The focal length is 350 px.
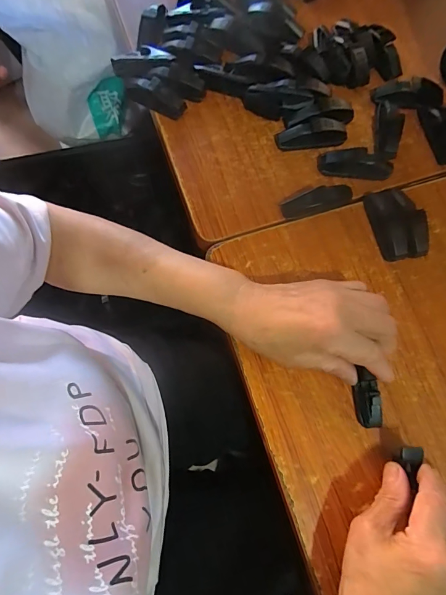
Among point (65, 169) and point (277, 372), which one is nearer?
point (277, 372)

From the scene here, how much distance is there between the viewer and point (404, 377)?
332 millimetres

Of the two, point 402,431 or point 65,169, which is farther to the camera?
point 65,169

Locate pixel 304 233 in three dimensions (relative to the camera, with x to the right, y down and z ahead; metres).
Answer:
(0.083, -0.063, 0.373)

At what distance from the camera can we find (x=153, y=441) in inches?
13.60

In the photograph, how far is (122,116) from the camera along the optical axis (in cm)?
76.5

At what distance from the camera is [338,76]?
0.424 m

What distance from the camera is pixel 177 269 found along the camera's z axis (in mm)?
310

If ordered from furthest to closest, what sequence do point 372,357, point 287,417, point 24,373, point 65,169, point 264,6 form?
point 65,169 → point 264,6 → point 287,417 → point 372,357 → point 24,373

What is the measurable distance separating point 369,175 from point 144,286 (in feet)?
0.876

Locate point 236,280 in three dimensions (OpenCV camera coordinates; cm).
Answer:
(1.1, -1.3, 31.3)

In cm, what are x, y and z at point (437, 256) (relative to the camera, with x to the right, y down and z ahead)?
(21.8, -4.0, 37.4)

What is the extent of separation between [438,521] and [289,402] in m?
0.134

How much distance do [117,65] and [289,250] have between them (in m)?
0.287

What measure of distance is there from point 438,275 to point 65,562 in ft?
1.318

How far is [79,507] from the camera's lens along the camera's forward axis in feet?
0.725

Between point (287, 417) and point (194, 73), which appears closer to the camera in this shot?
point (287, 417)

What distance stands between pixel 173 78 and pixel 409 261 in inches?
12.50

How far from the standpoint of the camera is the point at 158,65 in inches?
16.02

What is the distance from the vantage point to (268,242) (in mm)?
369

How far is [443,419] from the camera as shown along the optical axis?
322mm

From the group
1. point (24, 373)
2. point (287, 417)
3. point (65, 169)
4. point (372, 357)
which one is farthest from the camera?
point (65, 169)

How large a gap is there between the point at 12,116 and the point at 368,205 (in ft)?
3.908
